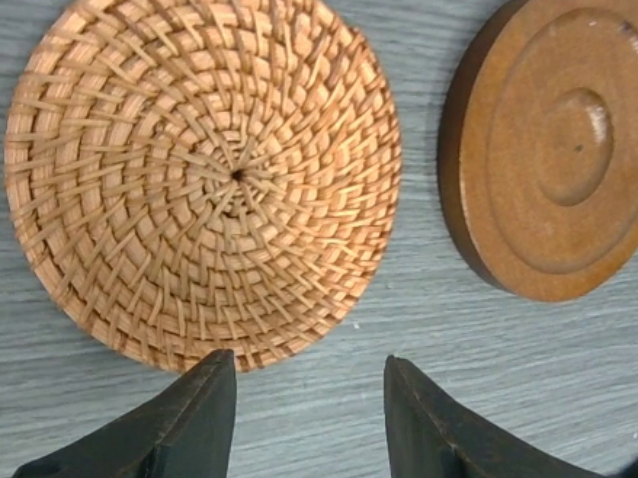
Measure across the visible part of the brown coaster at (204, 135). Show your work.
Physical span ≈ 10.3 cm
Edges: (6, 163), (400, 163)
Span in the image = 400 − 6 = 394 px
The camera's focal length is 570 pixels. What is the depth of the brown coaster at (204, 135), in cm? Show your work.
Distance from the camera = focal length × physical span / span in the image = 570 × 10.3 / 394 = 14.9 cm
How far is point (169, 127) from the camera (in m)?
0.14
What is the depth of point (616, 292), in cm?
24.3
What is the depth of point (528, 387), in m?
0.23
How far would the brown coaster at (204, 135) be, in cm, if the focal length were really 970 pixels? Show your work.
Distance from the camera = focal length × physical span / span in the image = 970 × 10.3 / 394 = 25.4 cm
